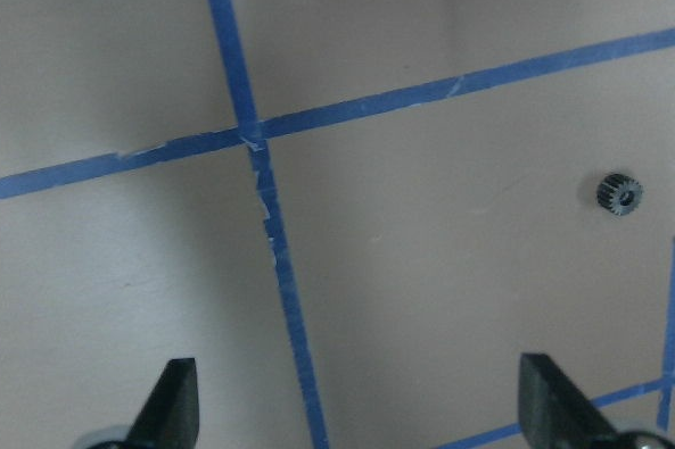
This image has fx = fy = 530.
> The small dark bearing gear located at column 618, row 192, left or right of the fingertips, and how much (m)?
0.158 m right
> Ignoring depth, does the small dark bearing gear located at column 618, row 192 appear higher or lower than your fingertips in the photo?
higher
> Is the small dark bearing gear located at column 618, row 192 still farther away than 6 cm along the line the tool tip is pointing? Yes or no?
yes
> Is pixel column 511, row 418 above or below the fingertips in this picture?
below
